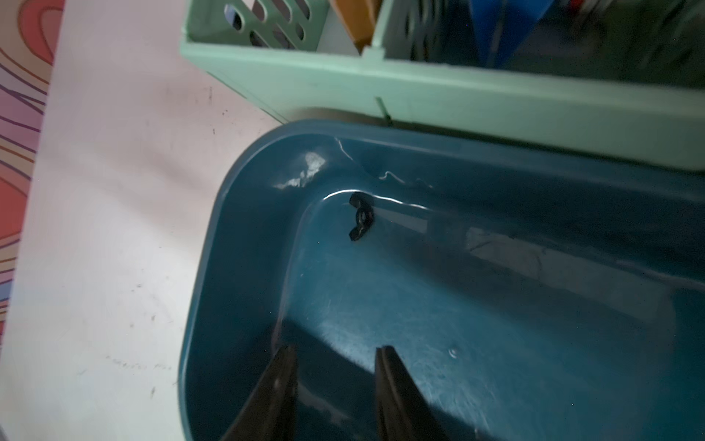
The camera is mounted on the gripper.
tcp to the glossy teal plastic tub at (522,270) along the approach axis, how far
Round it.
4cm
How far should the hand move laterally to line up with the glossy teal plastic tub at (522,270)? Round it.
right by 9cm
